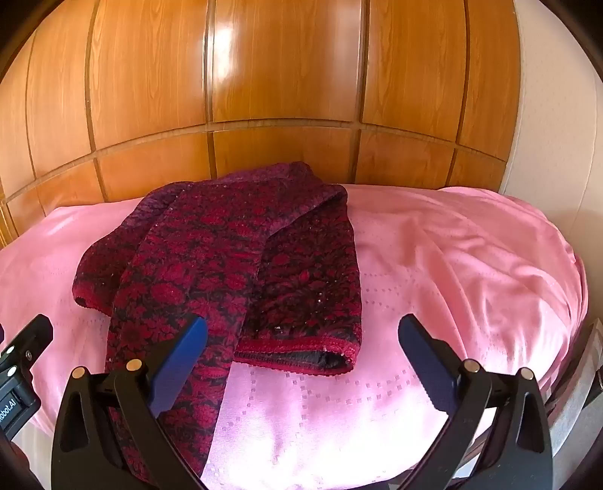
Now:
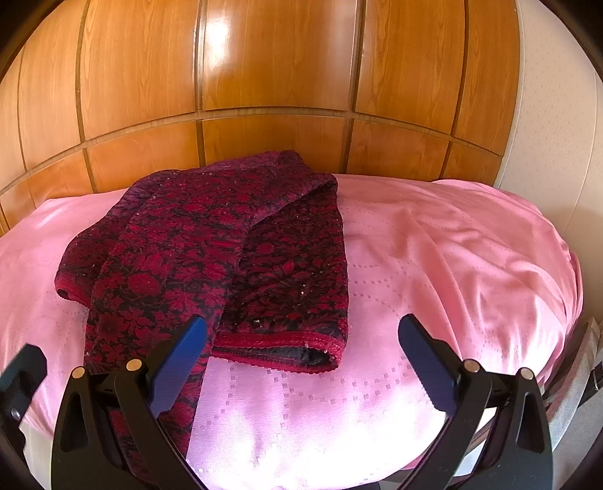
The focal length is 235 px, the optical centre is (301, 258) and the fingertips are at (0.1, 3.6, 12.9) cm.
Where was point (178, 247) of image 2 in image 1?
[199, 258]
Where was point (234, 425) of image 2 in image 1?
[255, 426]
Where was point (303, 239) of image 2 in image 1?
[317, 250]
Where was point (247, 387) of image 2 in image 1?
[267, 390]
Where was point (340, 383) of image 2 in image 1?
[355, 385]
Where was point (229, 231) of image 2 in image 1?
[247, 243]
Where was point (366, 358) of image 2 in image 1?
[378, 361]
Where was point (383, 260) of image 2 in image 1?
[392, 269]
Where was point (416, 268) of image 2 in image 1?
[423, 275]
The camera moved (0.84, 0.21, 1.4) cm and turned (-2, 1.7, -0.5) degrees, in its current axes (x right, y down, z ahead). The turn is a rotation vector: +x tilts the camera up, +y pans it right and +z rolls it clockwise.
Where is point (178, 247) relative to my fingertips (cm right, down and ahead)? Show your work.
In image 1: (199, 258)
Lens distortion: too large to triangulate
Depth ≈ 20.2 cm
Right of the camera ≈ -11.8 cm
Down from the camera ≈ -1.1 cm
From the fingertips = (right, down, depth) − fingertips = (-11.8, -1.1, 20.2) − (0.1, 3.6, 12.9) = (-11.9, -4.7, 7.3) cm
Between the fingers? no
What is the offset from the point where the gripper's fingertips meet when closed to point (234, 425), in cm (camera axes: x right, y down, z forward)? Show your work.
In image 1: (255, 426)
Lens distortion: too large to triangulate
Depth ≈ 13.9 cm
Right of the camera ≈ -5.1 cm
Down from the camera ≈ 12.7 cm
From the fingertips = (right, down, depth) − fingertips = (-5.1, 12.7, 13.9) − (0.1, 3.6, 12.9) = (-5.2, 9.1, 1.0) cm
Between the fingers? no
